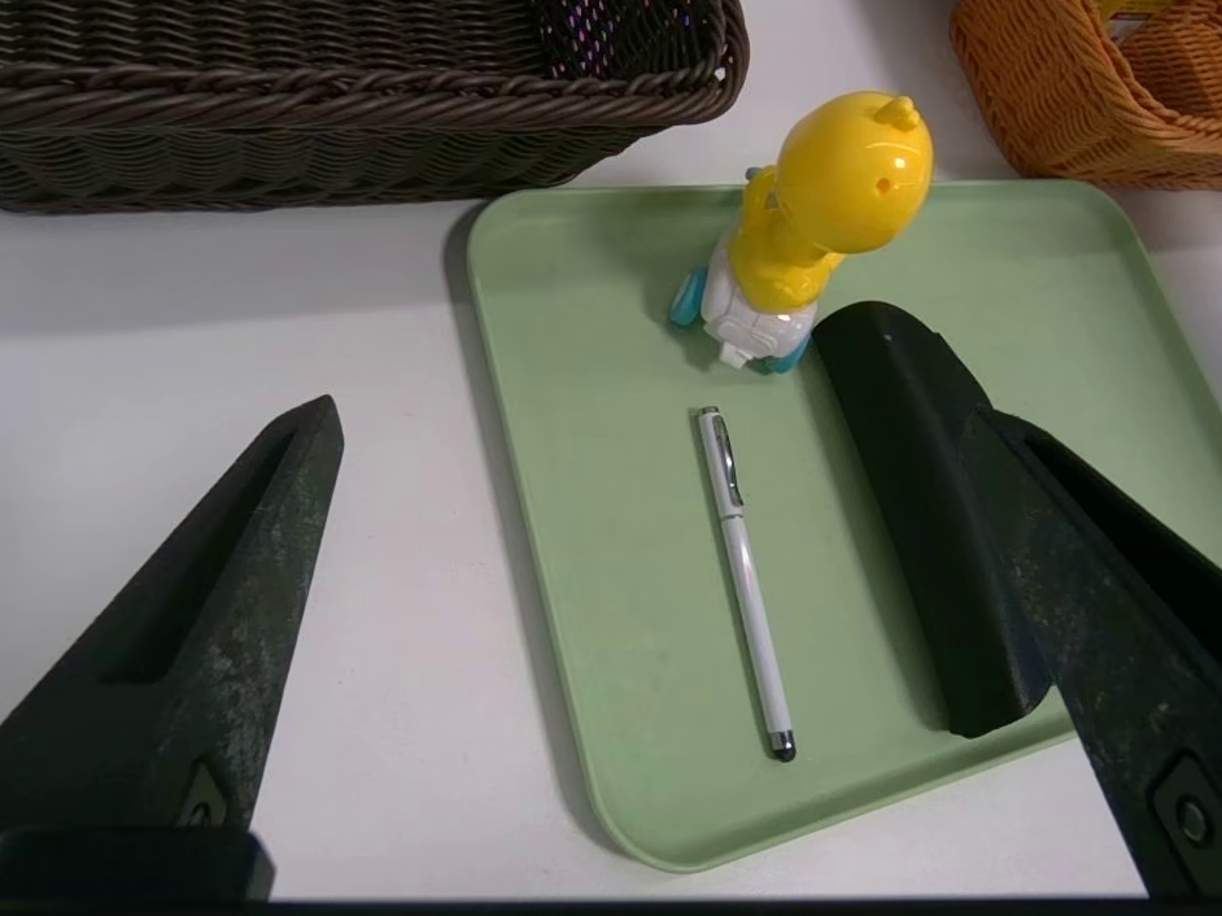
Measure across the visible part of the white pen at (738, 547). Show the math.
Real span ≈ 13.8 cm
Opposite edges: (708, 406), (785, 760)
Span in pixels = √((785 − 708)² + (760 − 406)²) = 362 px
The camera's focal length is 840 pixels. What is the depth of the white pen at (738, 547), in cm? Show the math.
Depth = focal length × real span / span in pixels = 840 × 13.8 / 362 = 32.0 cm
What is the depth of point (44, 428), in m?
0.275
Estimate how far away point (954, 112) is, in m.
0.474
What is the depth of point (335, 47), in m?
0.350
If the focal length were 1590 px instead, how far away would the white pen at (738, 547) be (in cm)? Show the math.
Depth = focal length × real span / span in pixels = 1590 × 13.8 / 362 = 60.6 cm
